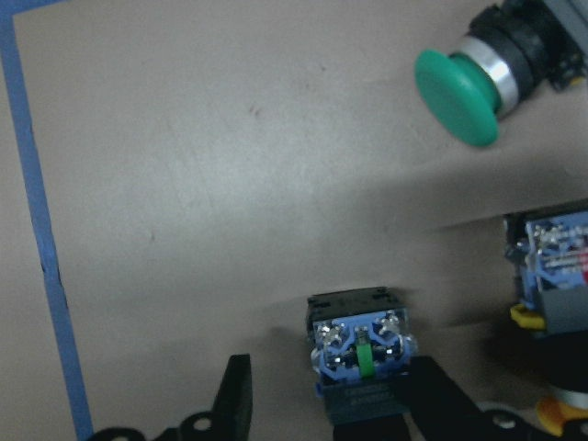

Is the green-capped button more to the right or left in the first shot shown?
Right

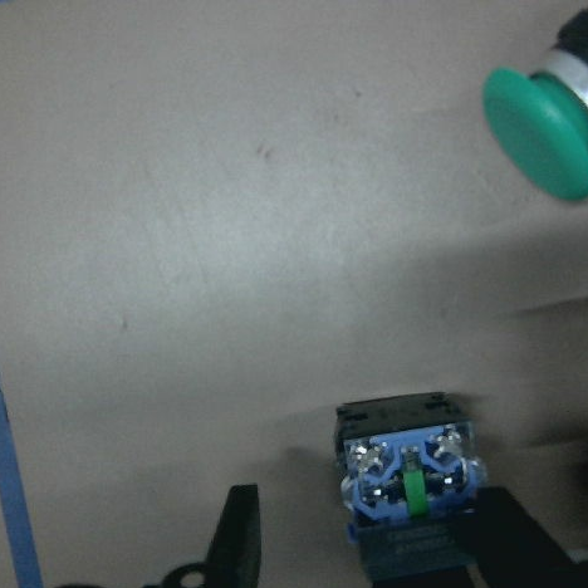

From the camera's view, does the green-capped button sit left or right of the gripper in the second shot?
Right

